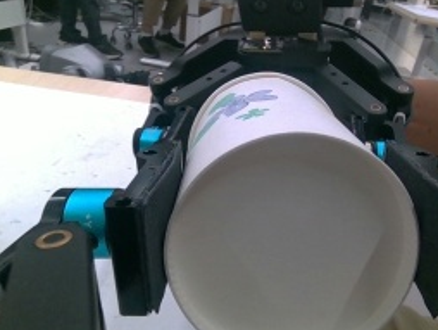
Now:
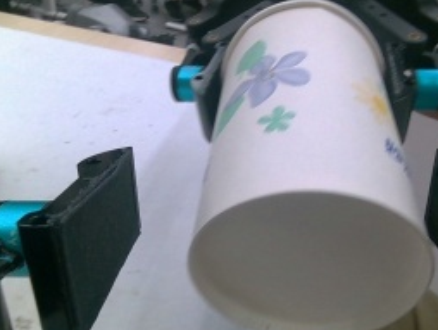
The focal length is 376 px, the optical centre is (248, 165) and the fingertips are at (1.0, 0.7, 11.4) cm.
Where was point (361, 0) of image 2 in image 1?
[323, 68]
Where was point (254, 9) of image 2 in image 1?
[219, 70]
